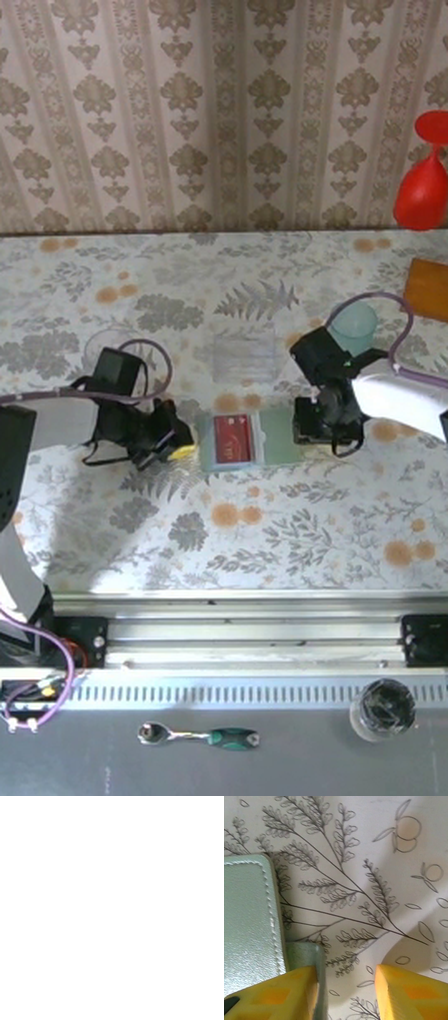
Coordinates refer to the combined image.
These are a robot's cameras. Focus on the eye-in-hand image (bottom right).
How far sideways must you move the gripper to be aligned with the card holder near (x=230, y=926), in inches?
2.3 in left

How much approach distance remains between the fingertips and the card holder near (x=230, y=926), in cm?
1.1 cm

